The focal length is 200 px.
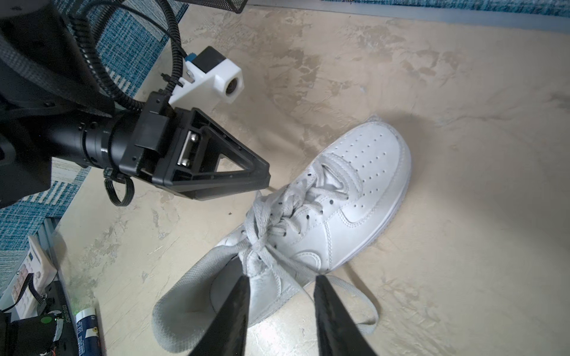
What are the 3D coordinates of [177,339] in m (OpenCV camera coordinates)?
(-0.084, 0.124, 0.161)

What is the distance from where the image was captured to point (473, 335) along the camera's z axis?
173 millimetres

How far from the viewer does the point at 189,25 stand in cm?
51.8

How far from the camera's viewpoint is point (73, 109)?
0.155m

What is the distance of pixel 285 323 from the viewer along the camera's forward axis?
9.32 inches

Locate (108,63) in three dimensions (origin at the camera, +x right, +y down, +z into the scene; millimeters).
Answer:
(-461, -278, 531)

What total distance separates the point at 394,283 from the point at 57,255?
0.729 metres

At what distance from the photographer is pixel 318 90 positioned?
30.3 centimetres

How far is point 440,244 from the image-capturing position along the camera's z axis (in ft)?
0.649

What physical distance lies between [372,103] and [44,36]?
301 millimetres

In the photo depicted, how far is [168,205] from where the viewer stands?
0.373 meters

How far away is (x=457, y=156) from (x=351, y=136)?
0.115 m

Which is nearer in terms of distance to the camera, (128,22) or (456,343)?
(456,343)

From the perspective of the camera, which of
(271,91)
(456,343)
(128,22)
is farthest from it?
(128,22)

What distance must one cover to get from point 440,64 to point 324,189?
0.213 meters

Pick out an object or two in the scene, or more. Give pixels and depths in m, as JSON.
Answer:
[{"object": "stitched swoosh", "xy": [309, 259], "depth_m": 0.185}]

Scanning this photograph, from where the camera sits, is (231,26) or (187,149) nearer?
(187,149)

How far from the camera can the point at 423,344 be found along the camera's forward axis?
0.604 feet
